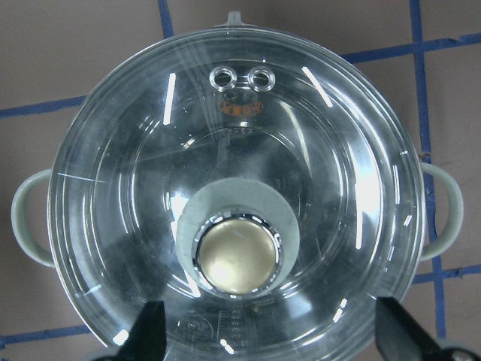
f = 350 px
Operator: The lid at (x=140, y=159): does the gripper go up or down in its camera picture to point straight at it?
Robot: up
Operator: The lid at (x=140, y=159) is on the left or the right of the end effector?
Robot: left
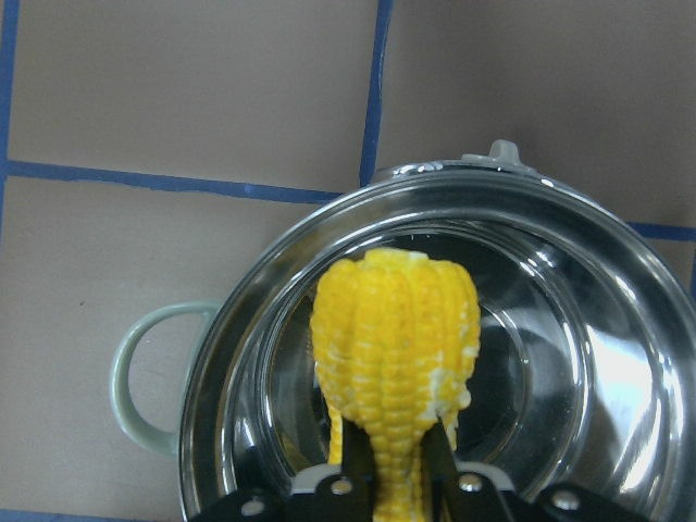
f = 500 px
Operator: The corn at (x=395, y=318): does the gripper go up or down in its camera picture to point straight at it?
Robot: up
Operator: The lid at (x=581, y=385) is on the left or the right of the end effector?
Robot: right
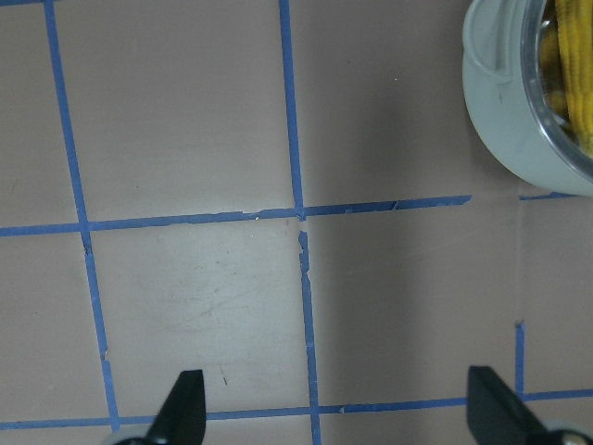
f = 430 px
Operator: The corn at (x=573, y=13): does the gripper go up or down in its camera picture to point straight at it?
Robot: up
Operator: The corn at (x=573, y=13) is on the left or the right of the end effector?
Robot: right
